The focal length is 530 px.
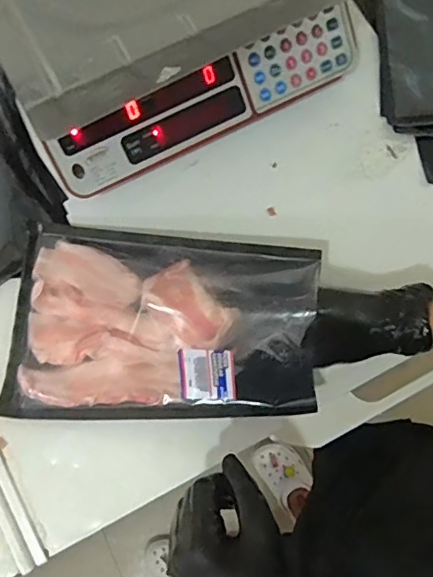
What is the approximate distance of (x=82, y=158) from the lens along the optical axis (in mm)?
531

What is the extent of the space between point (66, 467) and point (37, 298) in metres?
0.171

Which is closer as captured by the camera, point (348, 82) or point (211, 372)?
point (211, 372)

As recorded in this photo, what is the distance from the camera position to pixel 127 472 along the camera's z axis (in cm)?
51.1

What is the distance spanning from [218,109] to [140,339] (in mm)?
253

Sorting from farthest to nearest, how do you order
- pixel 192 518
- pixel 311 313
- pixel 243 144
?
pixel 243 144 → pixel 311 313 → pixel 192 518

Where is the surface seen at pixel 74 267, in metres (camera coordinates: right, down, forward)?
(-0.143, -0.020, 0.538)

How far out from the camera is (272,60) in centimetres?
56.1

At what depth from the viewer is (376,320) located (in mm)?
458

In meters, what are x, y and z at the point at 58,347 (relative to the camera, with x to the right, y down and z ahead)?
(-0.154, 0.059, 0.514)

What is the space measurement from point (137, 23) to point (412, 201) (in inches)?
13.40

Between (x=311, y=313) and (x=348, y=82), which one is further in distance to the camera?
(x=348, y=82)

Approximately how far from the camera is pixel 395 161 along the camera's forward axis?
599 mm

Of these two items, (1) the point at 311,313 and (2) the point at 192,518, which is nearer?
(2) the point at 192,518

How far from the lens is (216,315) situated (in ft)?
1.678

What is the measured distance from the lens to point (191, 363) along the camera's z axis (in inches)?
19.04

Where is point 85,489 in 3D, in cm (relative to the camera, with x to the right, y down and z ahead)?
(-12.6, 19.6, 50.4)

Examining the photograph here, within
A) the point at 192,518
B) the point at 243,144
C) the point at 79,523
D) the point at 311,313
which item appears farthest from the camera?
the point at 243,144

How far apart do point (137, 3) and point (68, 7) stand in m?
0.067

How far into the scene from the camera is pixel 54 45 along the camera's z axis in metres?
0.509

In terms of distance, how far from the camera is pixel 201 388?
487 mm

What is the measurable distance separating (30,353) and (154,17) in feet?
1.146

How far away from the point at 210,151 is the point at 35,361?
0.288 meters
